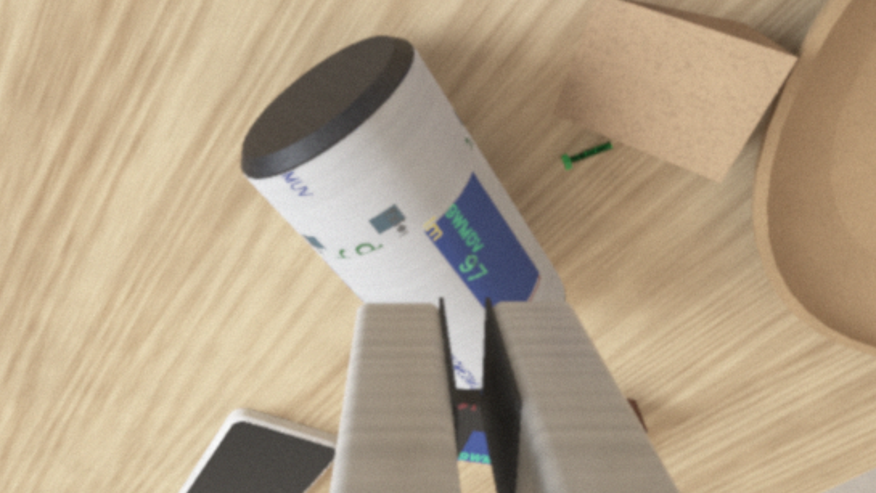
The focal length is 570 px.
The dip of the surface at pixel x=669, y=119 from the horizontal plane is 31°.
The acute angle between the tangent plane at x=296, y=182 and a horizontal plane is 16°.
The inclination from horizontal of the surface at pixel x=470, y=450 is 0°.
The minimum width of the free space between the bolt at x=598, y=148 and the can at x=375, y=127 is 2.7 centimetres.
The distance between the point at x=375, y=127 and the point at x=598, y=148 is 10.9 centimetres.
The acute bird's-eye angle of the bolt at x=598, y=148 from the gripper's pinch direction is 25°.
